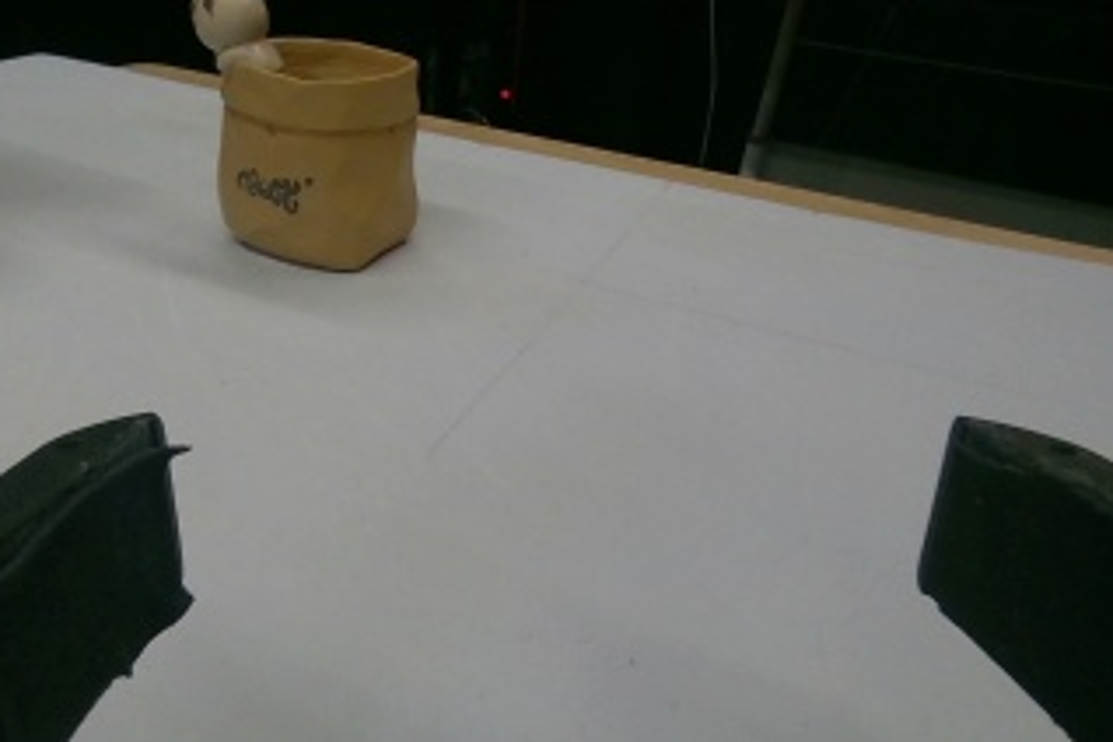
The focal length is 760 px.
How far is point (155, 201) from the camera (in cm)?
37.2
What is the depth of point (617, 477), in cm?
22.3
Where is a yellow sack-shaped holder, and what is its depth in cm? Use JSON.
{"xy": [320, 201], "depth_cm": 30.0}
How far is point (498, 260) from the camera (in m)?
0.338
